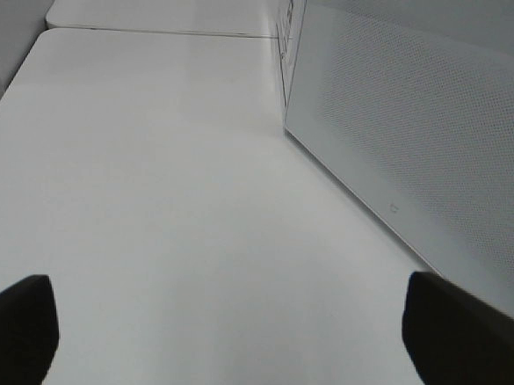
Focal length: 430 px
Before grasping the microwave @ <409, 131>, should you move the gripper right?
Answer: Yes.
Please report the distance between the lens and the microwave @ <409, 131>. Answer in a sentence.
Answer: The depth of the microwave @ <409, 131> is 36.9 cm.
